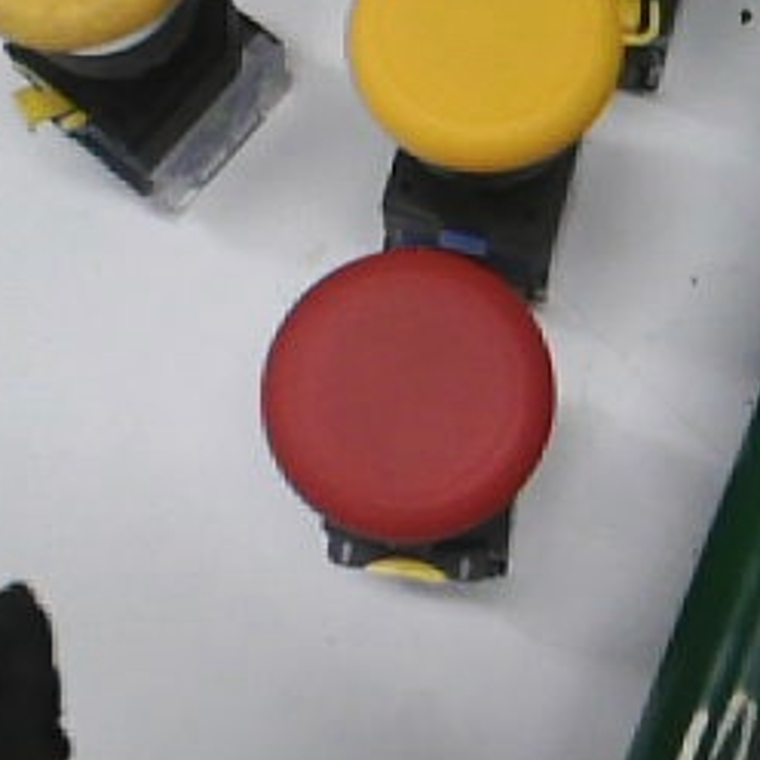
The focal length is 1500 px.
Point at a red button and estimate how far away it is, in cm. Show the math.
Location: (409, 378)
Edges: (306, 499), (514, 291)
Apparent span = sqrt((514 - 306)^2 + (499 - 291)^2) = 294 px
Physical span: about 3.8 cm
Distance from the camera = focal length * physical span / apparent span = 1500 * 3.8 / 294 = 19.4 cm
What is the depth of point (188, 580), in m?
0.261
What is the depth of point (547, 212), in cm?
23.9
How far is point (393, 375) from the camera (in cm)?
19.2
